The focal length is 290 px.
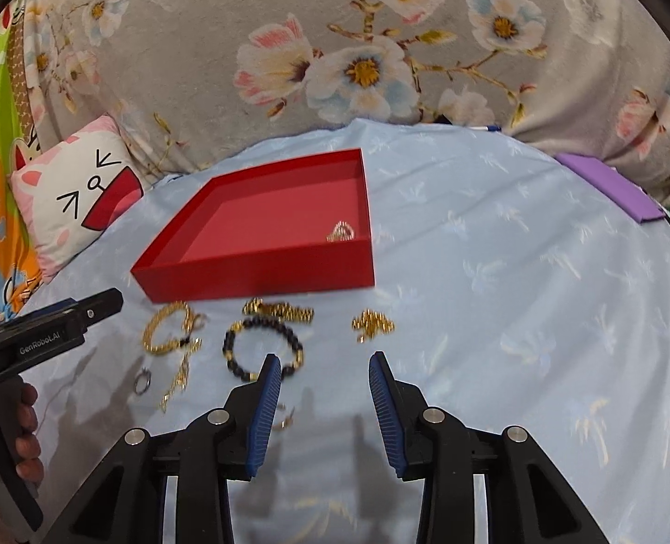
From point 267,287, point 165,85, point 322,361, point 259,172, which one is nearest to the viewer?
point 322,361

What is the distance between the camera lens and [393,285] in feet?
0.775

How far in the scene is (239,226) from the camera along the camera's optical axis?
1.203ft

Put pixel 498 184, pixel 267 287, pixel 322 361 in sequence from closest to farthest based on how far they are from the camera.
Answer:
pixel 322 361 < pixel 267 287 < pixel 498 184

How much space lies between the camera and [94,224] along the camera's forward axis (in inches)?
19.06

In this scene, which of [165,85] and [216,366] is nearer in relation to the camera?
[216,366]

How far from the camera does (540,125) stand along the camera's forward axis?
1.376ft

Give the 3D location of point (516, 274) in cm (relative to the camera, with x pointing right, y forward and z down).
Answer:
(16.2, 21.9, 0.0)

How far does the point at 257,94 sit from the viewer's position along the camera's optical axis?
1.666 ft

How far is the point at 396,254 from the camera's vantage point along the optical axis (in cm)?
26.6

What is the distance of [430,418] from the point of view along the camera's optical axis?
73 millimetres

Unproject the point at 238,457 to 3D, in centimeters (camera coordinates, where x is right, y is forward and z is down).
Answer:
(-2.5, 6.0, 4.8)

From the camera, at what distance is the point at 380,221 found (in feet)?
1.040

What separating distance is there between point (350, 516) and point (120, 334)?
28.4 cm

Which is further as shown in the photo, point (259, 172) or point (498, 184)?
point (259, 172)

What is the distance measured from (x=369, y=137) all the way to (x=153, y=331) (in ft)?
1.507

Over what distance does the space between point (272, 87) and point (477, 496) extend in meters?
0.669

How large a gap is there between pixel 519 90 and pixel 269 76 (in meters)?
0.514

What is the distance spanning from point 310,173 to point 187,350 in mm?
306

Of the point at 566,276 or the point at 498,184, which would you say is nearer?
the point at 566,276

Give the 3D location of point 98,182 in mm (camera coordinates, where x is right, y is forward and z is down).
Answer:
(-549, 480, -225)

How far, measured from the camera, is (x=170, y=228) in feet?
1.022

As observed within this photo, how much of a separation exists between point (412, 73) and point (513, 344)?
52.6 cm
